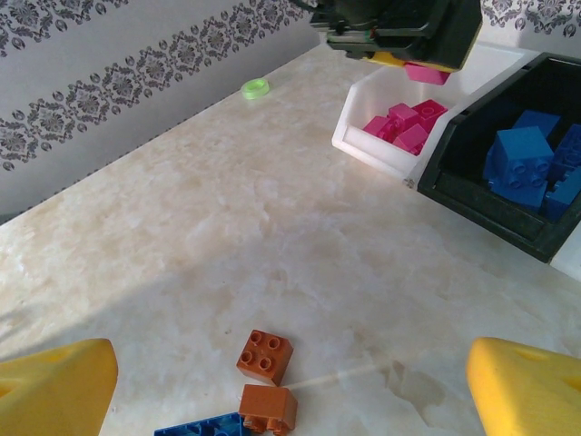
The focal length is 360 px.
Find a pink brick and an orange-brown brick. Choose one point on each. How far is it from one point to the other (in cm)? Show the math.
Pink brick: pixel (418, 73), depth: about 27.9 cm
Orange-brown brick: pixel (267, 353), depth: about 26.8 cm
Gap across the image: about 24.6 cm
Depth gap = 27.9 - 26.8 = 1.1 cm
Straight-line distance = sqrt(gap across the image^2 + depth gap^2) = sqrt(24.6^2 + 1.1^2) = 24.6 cm
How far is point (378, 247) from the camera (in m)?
0.33
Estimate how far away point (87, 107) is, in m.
0.56
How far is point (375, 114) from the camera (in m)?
0.41
